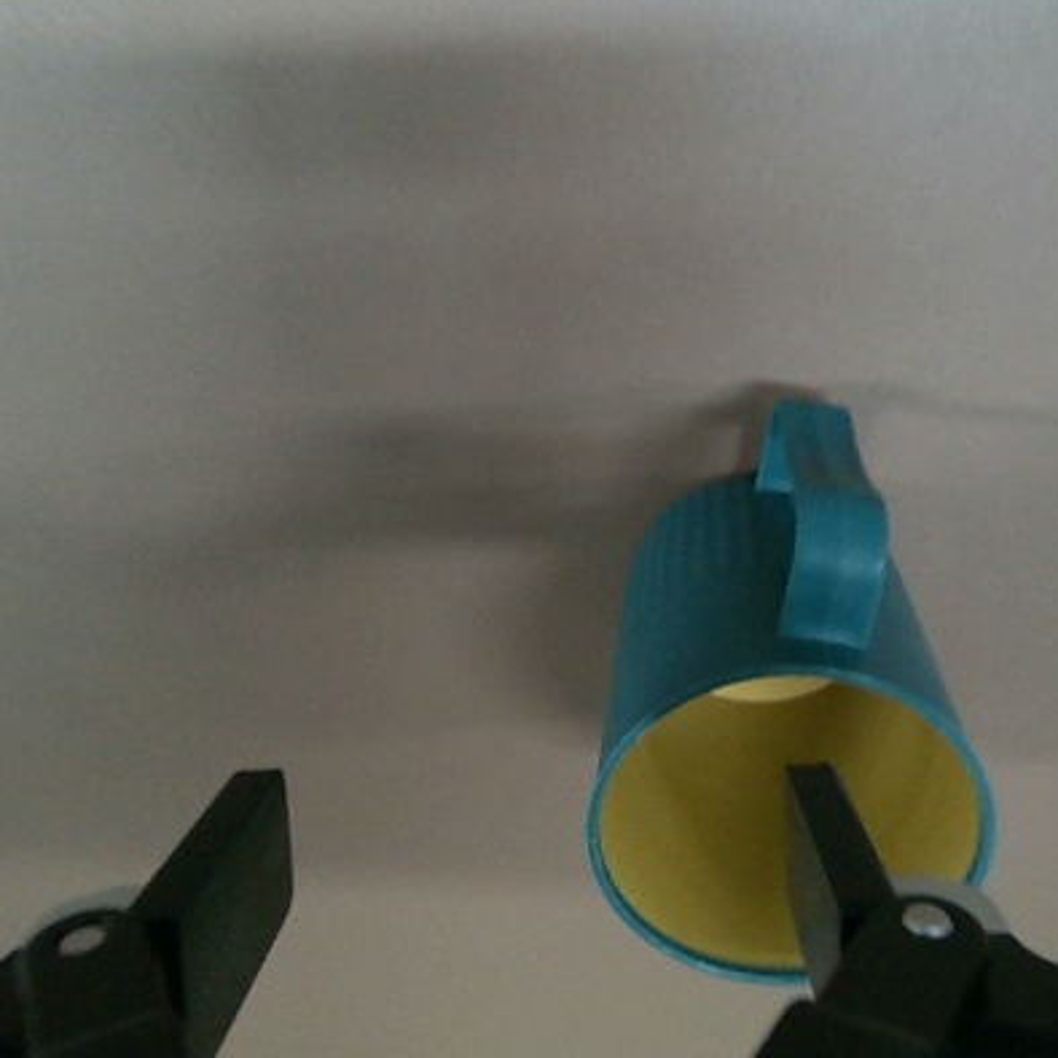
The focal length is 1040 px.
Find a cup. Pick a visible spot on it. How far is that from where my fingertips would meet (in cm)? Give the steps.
Where the fingertips would meet: pixel (539, 796), depth ≈ 16.4 cm
Cup: pixel (772, 653), depth ≈ 20.4 cm
Ahead = object depth - fingertip depth = 20.4 - 16.4 = 4.0 cm
Right of the fingertips ≈ 4.3 cm
Down from the fingertips ≈ -1.3 cm
Total distance = sqrt(ahead^2 + right^2 + down^2) = sqrt(4.0^2 + 4.3^2 + (-1.3)^2) = 6.0 cm
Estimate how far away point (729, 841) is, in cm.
26.0
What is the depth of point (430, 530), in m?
0.295
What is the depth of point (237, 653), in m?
0.318
